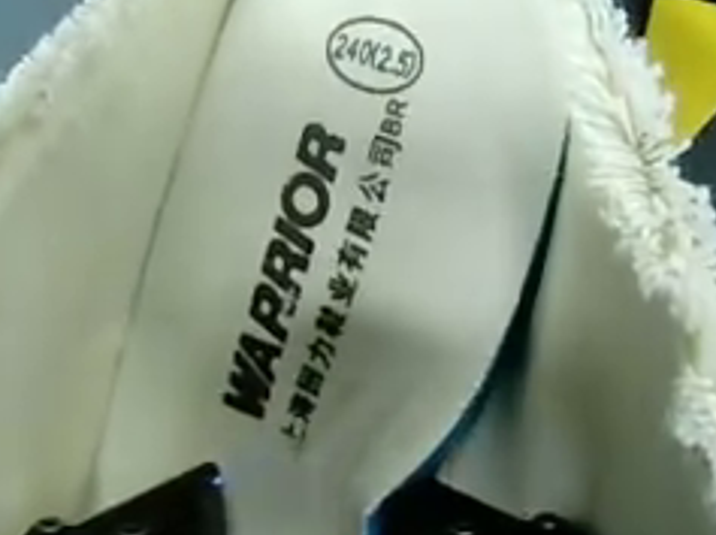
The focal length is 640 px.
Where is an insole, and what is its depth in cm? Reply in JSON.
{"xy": [361, 182], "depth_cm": 9.2}
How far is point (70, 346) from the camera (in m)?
0.097
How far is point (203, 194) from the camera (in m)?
0.099
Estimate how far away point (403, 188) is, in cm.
9.1
